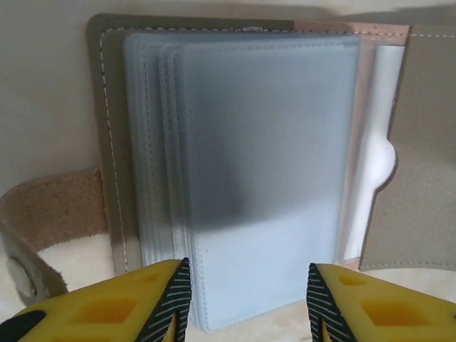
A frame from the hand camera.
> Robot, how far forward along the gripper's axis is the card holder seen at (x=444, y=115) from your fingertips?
5.4 cm
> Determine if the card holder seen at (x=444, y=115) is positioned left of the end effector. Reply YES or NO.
NO
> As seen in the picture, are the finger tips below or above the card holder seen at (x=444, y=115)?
below
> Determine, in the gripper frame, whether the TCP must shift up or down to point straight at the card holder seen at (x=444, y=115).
up
